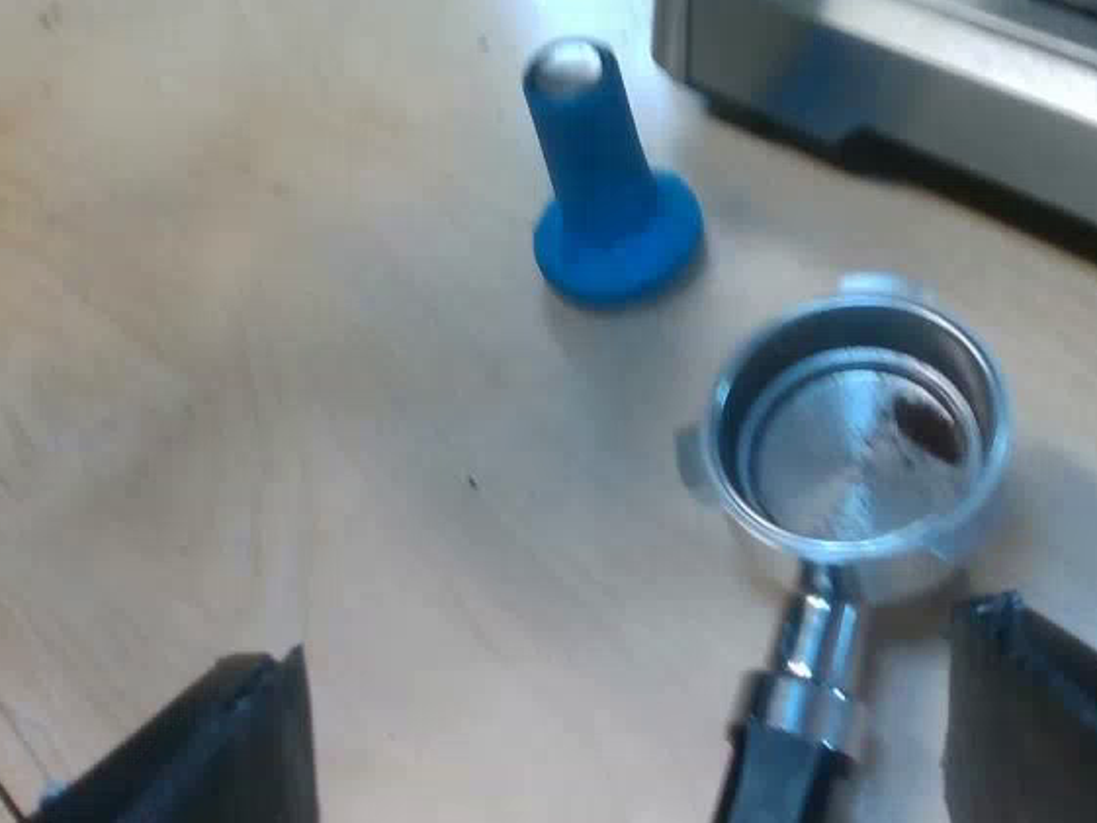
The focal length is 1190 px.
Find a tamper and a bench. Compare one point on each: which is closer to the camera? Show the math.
Tamper: pixel (605, 176), depth ≈ 31.6 cm
Bench: pixel (263, 343), depth ≈ 37.2 cm
Comparison: 31.6 < 37.2
Answer: tamper
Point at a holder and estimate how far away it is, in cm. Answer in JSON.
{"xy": [857, 440], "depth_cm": 25.1}
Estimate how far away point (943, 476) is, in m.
0.242
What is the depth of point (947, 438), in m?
0.245
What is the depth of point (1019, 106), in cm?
29.1
